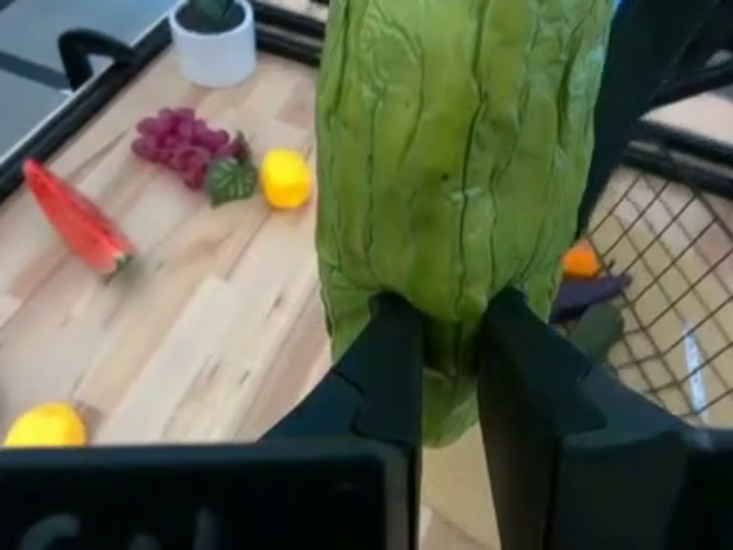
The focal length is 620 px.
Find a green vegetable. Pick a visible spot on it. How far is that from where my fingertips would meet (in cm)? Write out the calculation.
Where the fingertips would meet: at (438, 323), depth ≈ 11.0 cm
Green vegetable: at (469, 134), depth ≈ 9.1 cm
Forward = object depth − fingertip depth = 9.1 − 11.0 = -1.9 cm
Right of the fingertips ≈ 0.3 cm
Down from the fingertips ≈ -3.1 cm
Distance = √(forward² + right² + down²) = √((-1.9)² + 0.3² + (-3.1)²) = 3.6 cm
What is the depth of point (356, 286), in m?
0.107
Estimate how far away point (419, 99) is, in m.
0.090
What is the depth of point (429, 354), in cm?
10.6
